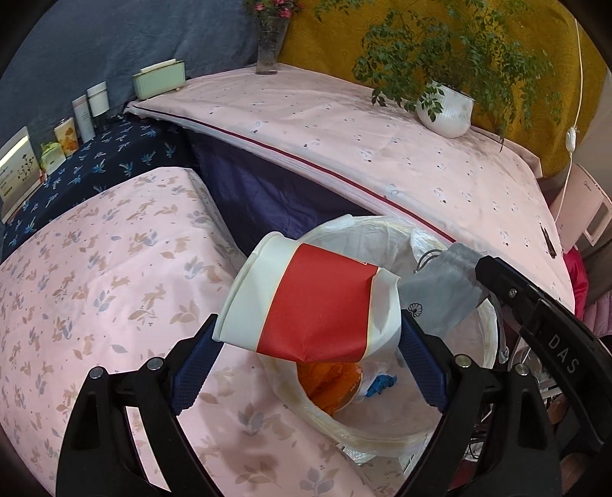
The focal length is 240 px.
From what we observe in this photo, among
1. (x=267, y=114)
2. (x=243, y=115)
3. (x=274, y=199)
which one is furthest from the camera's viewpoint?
(x=274, y=199)

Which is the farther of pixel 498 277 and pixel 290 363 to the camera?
pixel 290 363

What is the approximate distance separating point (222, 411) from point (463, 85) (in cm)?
82.8

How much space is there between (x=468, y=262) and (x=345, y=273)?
0.09 meters

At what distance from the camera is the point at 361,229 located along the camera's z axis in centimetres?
27.8

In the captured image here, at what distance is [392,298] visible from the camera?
4.17 inches

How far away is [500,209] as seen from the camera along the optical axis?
1.028 feet

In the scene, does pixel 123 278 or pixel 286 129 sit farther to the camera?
pixel 286 129

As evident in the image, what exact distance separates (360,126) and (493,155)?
1.507ft

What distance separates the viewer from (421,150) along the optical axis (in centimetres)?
40.0

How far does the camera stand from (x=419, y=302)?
0.492 ft

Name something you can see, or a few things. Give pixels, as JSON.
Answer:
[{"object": "white-lined trash bin", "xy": [383, 430]}, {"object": "pink floral cloth", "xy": [96, 287]}]

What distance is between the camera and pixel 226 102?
1.613 feet

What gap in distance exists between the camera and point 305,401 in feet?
0.48

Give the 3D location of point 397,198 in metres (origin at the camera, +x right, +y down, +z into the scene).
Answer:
(0.115, -0.063, 0.281)

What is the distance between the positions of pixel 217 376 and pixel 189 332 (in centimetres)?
4.8

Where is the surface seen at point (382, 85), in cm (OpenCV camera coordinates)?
(18.2, -39.1, 44.6)

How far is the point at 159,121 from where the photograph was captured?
22.39 inches
